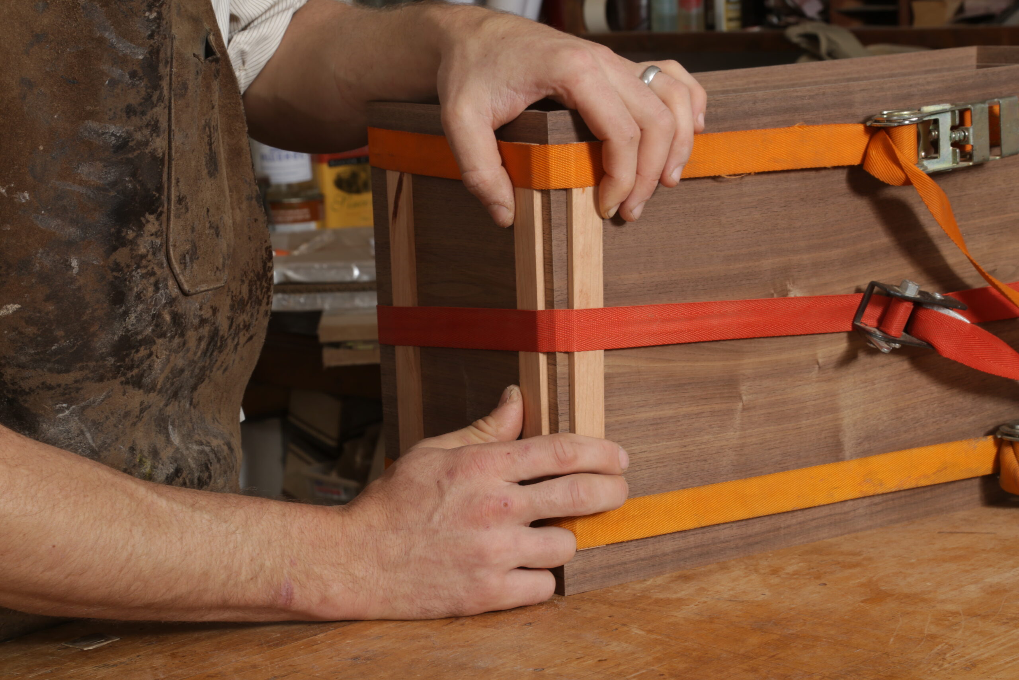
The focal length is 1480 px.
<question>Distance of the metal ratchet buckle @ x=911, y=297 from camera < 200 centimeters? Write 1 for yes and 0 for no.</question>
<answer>1</answer>
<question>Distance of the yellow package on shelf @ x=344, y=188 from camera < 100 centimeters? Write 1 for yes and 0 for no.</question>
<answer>0</answer>
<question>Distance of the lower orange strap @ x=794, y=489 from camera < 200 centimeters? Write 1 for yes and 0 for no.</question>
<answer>1</answer>
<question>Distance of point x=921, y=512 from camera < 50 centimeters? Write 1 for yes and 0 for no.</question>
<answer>0</answer>
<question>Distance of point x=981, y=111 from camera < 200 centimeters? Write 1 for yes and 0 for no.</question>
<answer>1</answer>
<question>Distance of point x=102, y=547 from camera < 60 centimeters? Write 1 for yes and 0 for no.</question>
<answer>0</answer>
